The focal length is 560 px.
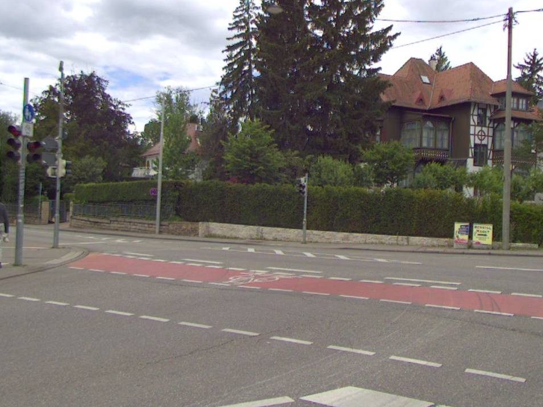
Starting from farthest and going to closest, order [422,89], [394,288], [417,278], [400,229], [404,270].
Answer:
1. [422,89]
2. [400,229]
3. [404,270]
4. [417,278]
5. [394,288]

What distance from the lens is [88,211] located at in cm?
4116

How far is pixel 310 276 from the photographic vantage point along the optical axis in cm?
1129

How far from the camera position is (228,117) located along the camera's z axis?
68422 mm

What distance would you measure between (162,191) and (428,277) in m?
25.7

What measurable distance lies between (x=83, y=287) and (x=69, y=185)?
1731 inches

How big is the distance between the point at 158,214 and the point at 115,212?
5.20 meters

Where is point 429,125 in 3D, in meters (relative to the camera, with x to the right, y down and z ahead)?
(14.71, -6.97, 52.89)

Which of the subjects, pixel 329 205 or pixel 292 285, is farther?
pixel 329 205

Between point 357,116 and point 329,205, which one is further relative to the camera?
point 357,116

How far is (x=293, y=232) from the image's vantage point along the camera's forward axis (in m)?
29.8

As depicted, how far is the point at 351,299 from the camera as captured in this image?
8.43 meters

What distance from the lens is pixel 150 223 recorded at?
35.3m

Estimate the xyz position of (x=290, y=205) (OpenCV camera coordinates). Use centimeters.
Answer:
(99, 12, 3034)

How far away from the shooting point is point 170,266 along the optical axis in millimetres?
12609

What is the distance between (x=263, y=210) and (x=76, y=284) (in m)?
21.6

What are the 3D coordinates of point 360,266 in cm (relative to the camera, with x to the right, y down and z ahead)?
(206, 141, 1316)

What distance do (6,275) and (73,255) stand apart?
12.7ft

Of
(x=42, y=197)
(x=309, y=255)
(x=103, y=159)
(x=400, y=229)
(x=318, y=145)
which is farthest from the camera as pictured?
(x=103, y=159)

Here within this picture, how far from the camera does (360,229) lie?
28.1 metres

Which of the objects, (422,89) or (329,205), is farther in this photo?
(422,89)

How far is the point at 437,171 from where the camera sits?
40453mm

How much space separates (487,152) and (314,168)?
23.5 metres
